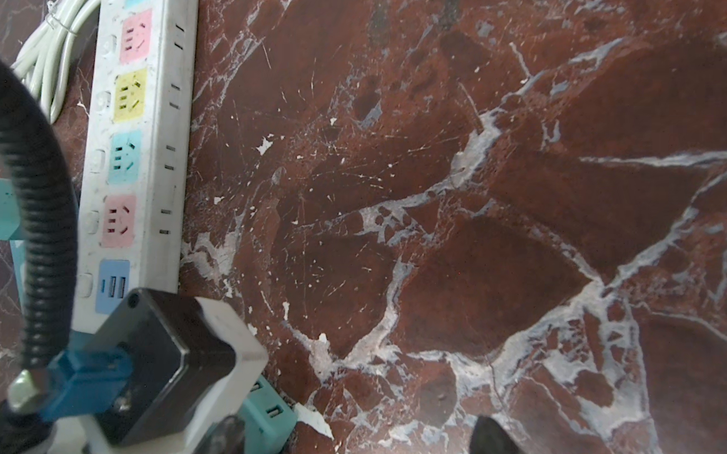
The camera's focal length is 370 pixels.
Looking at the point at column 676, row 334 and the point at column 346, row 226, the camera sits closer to the point at column 676, row 334.
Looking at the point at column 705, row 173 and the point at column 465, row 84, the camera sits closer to the point at column 705, row 173.
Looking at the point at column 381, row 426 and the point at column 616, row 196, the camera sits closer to the point at column 616, row 196.
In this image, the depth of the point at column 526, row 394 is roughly 17 centimetres.
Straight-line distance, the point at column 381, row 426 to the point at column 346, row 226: 10 centimetres.
